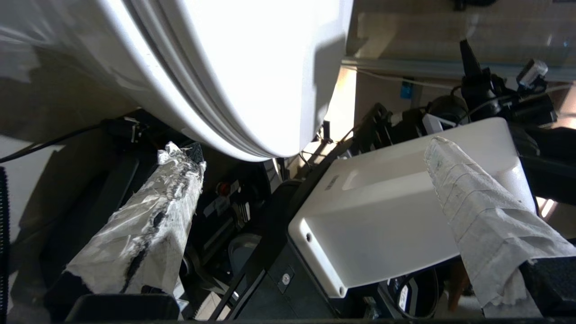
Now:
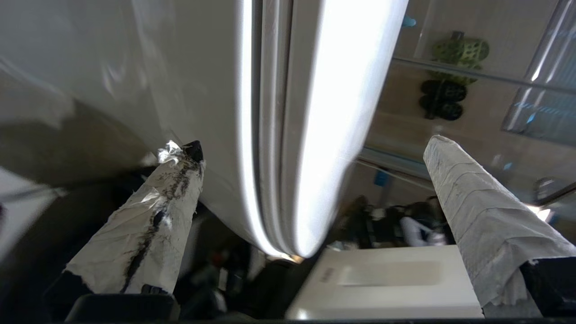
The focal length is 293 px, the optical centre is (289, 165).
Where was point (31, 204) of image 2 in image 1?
[30, 164]
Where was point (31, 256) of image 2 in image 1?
[50, 210]
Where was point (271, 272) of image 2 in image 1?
[281, 195]
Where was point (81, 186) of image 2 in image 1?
[76, 139]
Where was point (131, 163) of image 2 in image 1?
[121, 111]
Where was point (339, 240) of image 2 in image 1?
[350, 149]
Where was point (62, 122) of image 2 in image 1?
[29, 74]
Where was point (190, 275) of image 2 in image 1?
[201, 209]
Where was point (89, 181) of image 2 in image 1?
[82, 133]
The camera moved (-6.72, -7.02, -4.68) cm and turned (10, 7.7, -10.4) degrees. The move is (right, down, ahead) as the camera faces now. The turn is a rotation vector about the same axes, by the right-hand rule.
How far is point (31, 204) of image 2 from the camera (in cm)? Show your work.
Same point in image 1: (30, 164)
Lens distortion: small
Without the rotation = (30, 164) rotated by (-10, -7.7, 10.4) degrees = (-50, 161)
Disparity in x = -50 - 31 = -81 px
Pixels from centre = -50 - 289 = -339 px
Depth = (focal length * move right - pixels from centre * move ahead) / disparity = (293 * (-6.72) - (-339) * (-4.68)) / (-81) = (-1968.96 - 1586.52) / (-81) = -3555.48 / (-81) = 43.9 cm
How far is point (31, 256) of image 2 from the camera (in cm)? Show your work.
Same point in image 1: (50, 210)
Lens distortion: small
Without the rotation = (50, 210) rotated by (-10, -7.7, 10.4) degrees = (-44, 218)
Disparity in x = -44 - 31 = -75 px
Pixels from centre = -44 - 289 = -333 px
Depth = (focal length * move right - pixels from centre * move ahead) / disparity = (293 * (-6.72) - (-333) * (-4.68)) / (-75) = (-1968.96 - 1558.44) / (-75) = -3527.4 / (-75) = 47.0 cm
